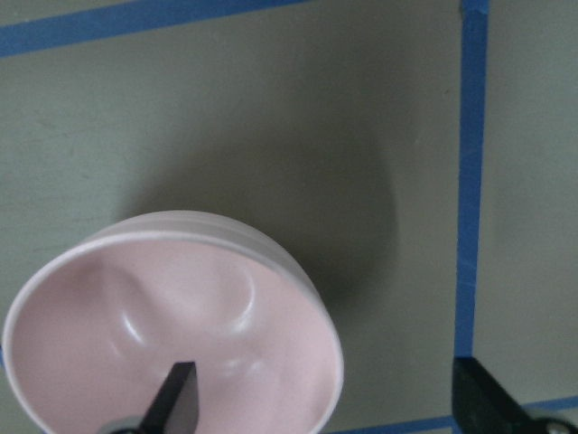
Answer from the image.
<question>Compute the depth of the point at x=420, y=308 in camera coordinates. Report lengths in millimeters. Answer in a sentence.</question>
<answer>The point at x=420, y=308 lies at roughly 210 mm from the camera.</answer>
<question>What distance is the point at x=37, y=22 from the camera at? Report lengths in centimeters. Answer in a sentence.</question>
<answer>The point at x=37, y=22 appears at a camera distance of 14.9 cm.</answer>
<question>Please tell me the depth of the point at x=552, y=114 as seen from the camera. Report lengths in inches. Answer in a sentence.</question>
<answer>The point at x=552, y=114 has a depth from the camera of 6.7 in.</answer>
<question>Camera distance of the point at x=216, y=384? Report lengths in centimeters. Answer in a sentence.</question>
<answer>The estimated depth of the point at x=216, y=384 from the camera is 20.4 cm.</answer>
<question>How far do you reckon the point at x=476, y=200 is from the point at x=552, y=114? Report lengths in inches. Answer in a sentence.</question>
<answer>The vector from the point at x=476, y=200 to the point at x=552, y=114 has a length of 1.8 in.</answer>
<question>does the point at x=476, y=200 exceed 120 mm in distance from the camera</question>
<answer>yes</answer>
